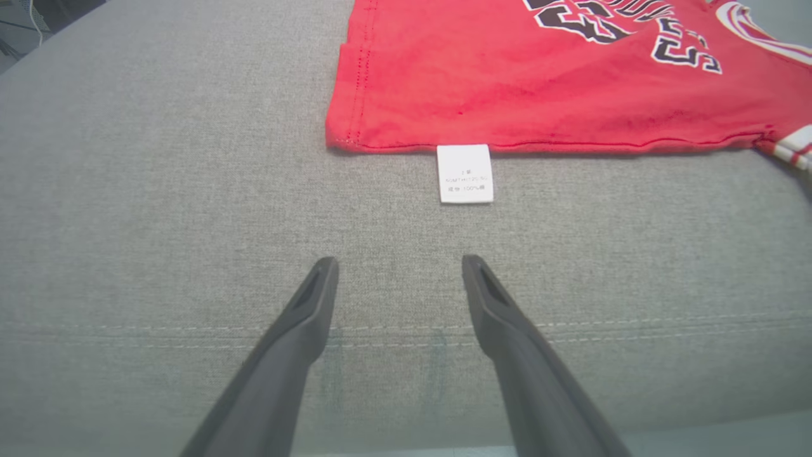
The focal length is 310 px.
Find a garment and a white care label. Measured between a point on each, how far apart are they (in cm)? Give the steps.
Garment: pixel (622, 77), depth ≈ 19.6 cm
White care label: pixel (464, 160), depth ≈ 15.4 cm
Gap across the image ≈ 12.9 cm
Depth gap = 19.6 − 15.4 = 4.2 cm
Total distance = √(gap across the image² + depth gap²) = √(12.9² + 4.2²) = 13.6 cm
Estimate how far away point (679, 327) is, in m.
0.14
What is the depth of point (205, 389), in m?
0.12
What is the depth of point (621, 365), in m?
0.13
